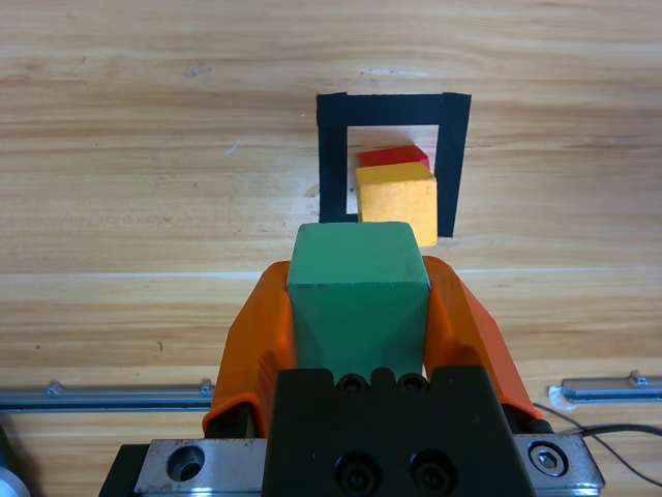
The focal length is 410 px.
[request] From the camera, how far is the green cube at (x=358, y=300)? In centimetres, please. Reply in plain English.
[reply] The z-distance from the camera to the green cube at (x=358, y=300) is 11.4 cm.
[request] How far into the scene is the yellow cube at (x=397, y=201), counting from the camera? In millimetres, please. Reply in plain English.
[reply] The camera sees the yellow cube at (x=397, y=201) at a depth of 215 mm.
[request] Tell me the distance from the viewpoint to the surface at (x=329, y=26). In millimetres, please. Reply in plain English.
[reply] Relative to the camera, the surface at (x=329, y=26) sits at a depth of 251 mm.
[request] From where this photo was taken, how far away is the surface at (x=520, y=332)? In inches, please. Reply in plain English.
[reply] The surface at (x=520, y=332) has a depth from the camera of 13.7 in.
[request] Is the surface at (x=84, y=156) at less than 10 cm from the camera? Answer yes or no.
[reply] no
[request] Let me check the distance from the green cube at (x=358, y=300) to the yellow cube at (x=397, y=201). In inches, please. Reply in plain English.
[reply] The Euclidean distance from the green cube at (x=358, y=300) to the yellow cube at (x=397, y=201) measures 4.4 in.
